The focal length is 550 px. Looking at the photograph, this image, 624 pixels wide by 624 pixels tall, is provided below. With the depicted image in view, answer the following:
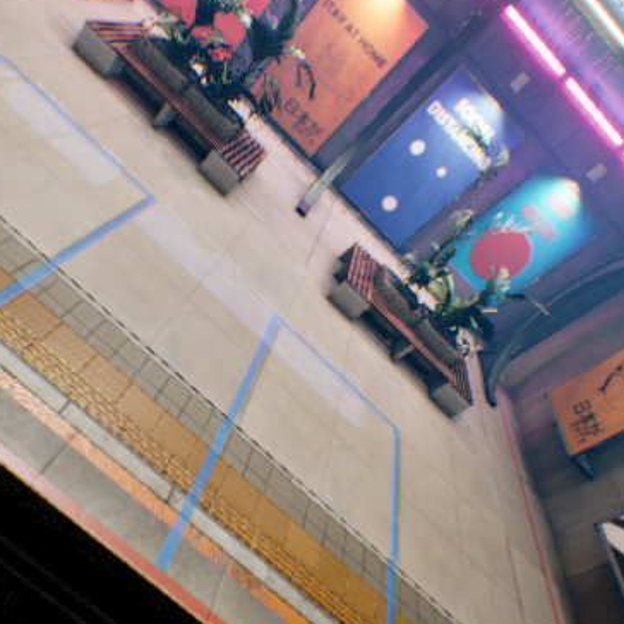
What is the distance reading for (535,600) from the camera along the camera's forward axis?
9904 millimetres

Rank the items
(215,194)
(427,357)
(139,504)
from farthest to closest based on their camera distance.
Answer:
(427,357) > (215,194) > (139,504)

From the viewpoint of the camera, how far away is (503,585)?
936 cm

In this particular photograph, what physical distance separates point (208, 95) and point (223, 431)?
26.7ft

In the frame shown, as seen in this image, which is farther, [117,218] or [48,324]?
[117,218]

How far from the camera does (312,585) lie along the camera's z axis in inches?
233

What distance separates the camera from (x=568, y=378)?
16.7 meters

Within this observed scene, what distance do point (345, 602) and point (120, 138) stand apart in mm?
8216

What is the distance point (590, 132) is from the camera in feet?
55.0

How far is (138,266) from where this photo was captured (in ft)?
24.5

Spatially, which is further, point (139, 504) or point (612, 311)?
point (612, 311)

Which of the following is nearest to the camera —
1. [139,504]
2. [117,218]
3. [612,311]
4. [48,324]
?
[139,504]

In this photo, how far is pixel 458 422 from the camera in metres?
13.0

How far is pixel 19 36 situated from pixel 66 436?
308 inches

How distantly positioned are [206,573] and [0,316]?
128 inches

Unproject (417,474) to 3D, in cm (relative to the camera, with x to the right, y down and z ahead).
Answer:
(179, 286, 970)

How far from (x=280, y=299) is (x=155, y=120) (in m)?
4.58

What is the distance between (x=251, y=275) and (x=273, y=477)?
4292mm

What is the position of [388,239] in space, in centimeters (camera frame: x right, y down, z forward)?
(224, -216, 1835)

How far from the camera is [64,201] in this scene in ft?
23.5

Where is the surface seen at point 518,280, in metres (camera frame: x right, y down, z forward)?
(6.16, -0.82, 18.41)

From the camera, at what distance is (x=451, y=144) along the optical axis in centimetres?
1711

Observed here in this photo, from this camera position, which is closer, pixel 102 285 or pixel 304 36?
pixel 102 285
